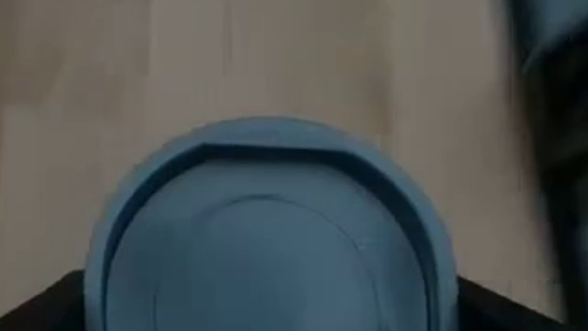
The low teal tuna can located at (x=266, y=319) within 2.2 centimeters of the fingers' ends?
Yes
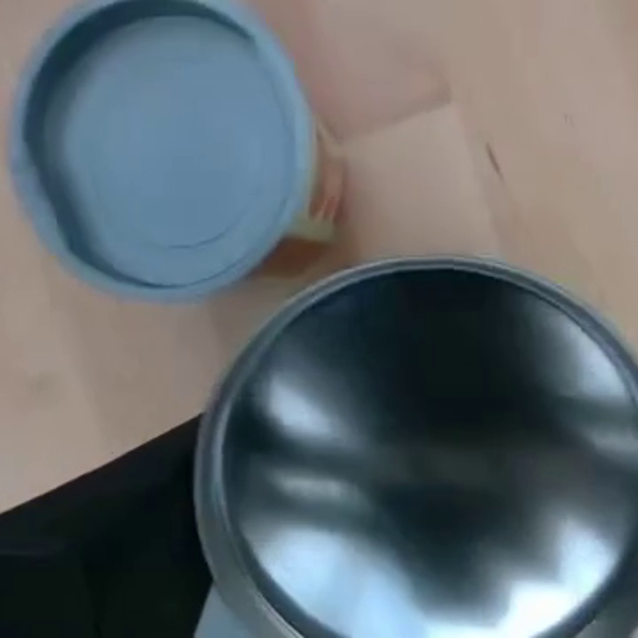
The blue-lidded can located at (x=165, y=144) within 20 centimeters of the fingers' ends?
Yes
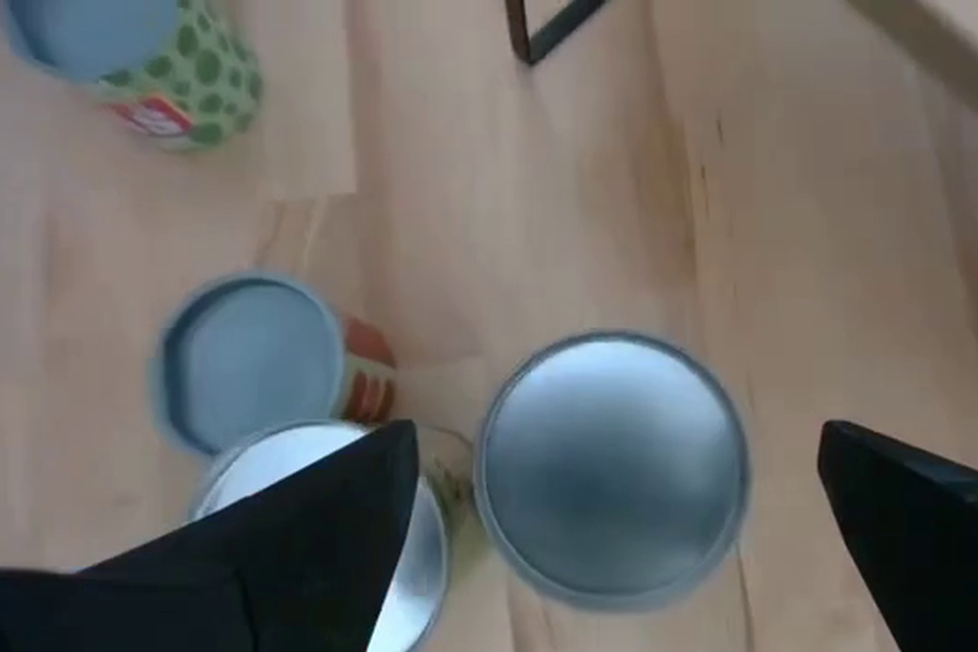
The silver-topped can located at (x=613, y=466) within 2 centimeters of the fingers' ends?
No
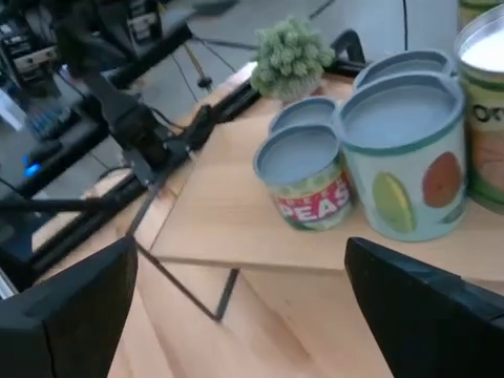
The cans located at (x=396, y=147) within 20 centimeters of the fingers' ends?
Yes
